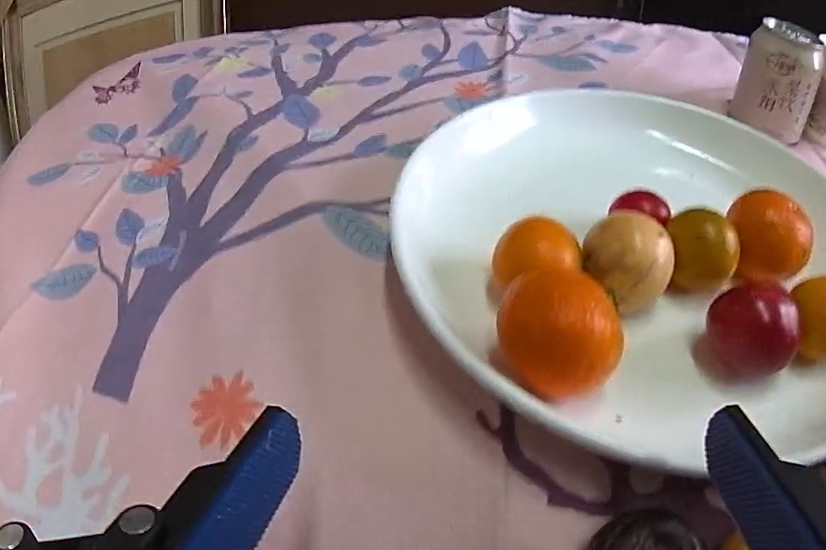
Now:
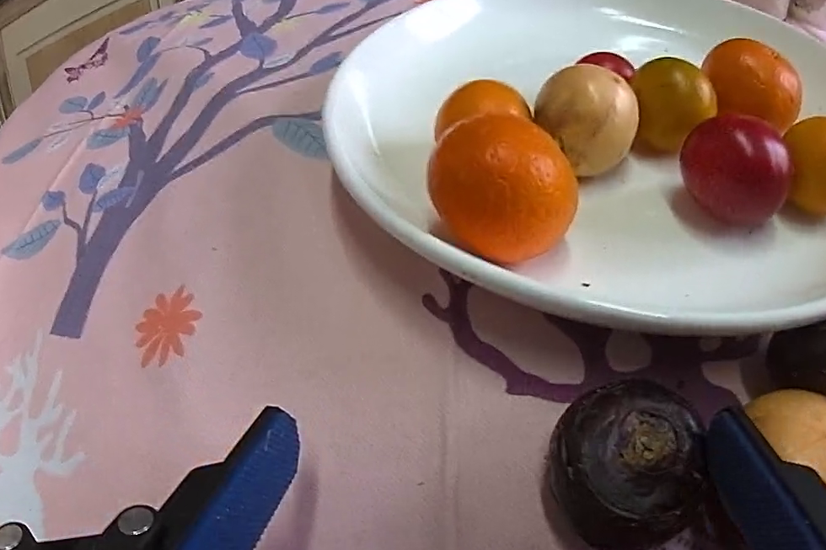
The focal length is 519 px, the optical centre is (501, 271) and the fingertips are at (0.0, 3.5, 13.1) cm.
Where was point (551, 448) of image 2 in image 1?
out of view
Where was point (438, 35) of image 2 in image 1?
[491, 147]
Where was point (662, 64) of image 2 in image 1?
[697, 215]
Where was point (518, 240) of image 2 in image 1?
[574, 388]
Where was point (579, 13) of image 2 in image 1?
[618, 132]
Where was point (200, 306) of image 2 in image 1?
[260, 396]
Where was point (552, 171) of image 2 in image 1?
[607, 330]
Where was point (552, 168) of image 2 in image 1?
[607, 328]
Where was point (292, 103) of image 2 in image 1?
[340, 189]
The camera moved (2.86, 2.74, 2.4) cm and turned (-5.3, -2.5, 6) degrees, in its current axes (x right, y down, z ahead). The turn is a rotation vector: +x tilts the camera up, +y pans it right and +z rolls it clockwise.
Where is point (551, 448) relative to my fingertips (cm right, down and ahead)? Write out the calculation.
Match in image 1: out of view, so can't triangulate
Estimated depth: about 13.2 cm
Right of the camera: about 1.3 cm
Down from the camera: about 4.7 cm
Offset = (right, down, depth) - fingertips = (1.3, 4.7, 13.2) - (0.0, 3.5, 13.1) = (1.3, 1.2, 0.1) cm
Between the fingers? maybe
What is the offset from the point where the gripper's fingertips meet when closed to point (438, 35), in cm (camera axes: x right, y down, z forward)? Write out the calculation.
Match in image 1: (491, 147)
Lens distortion: too large to triangulate
Estimated depth: about 24.5 cm
Right of the camera: about -3.2 cm
Down from the camera: about -12.1 cm
Offset = (right, down, depth) - fingertips = (-3.2, -12.1, 24.5) - (0.0, 3.5, 13.1) = (-3.2, -15.6, 11.4) cm
Between the fingers? no
